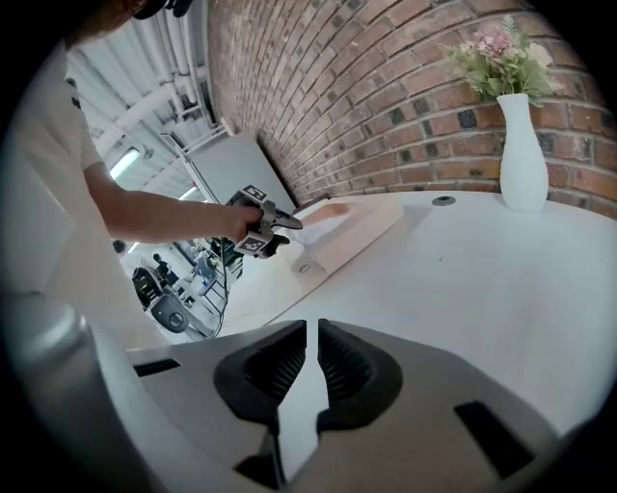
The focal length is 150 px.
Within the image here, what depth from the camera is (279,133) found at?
33.16 inches

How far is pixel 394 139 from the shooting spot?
1.183 ft

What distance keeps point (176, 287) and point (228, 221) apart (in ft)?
8.63

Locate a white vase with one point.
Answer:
[523,155]

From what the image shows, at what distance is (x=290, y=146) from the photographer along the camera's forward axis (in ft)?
2.81

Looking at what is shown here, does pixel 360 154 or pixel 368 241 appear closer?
pixel 368 241

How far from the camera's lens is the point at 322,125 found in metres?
0.55

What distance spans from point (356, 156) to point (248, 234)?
53.3cm

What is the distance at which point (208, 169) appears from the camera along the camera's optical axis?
93.8cm

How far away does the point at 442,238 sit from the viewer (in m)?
0.21

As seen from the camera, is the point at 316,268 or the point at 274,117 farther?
the point at 274,117

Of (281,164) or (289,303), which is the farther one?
(281,164)

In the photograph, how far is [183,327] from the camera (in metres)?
1.40

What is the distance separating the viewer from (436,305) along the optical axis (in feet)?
0.47

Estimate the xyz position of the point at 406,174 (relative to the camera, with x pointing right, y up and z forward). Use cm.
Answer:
(33.2, 24.5, 41.2)

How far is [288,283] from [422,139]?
0.55 m

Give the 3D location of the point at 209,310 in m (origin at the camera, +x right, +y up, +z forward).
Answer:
(-1.712, -1.107, 2.144)

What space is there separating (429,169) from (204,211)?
59.1 centimetres
